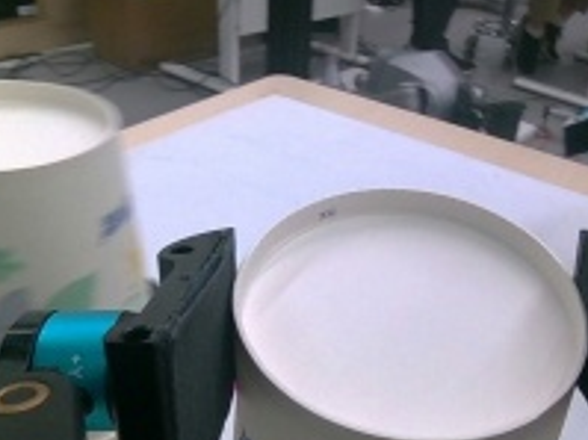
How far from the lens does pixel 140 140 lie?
2.070ft

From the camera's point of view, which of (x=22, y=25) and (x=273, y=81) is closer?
(x=273, y=81)

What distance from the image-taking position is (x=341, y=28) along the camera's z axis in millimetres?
2962

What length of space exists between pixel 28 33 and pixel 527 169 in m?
2.622

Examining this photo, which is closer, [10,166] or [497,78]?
[10,166]

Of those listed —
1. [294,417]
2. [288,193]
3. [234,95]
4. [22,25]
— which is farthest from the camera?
[22,25]

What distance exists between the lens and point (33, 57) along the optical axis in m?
2.777

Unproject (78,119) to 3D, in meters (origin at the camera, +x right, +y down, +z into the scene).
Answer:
(-0.053, -0.024, 0.165)

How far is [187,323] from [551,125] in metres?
2.617

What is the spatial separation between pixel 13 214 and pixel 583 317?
0.115m

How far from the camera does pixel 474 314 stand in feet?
0.295

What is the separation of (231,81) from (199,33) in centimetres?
42.4

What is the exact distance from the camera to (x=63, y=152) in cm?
15.1

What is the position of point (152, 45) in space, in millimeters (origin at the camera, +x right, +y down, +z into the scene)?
(-563, -697, 2708)

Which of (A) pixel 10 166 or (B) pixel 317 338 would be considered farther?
(A) pixel 10 166

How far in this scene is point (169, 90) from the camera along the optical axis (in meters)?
2.552

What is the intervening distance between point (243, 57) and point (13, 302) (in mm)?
2569

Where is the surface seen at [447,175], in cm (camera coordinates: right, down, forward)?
(14.7, -4.2, 60.6)

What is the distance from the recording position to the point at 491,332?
0.088 metres

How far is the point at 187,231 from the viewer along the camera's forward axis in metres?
0.493

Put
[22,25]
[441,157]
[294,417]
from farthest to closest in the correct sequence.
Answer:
[22,25] → [441,157] → [294,417]

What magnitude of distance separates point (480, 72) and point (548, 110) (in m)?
0.505

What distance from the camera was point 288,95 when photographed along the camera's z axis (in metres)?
0.794
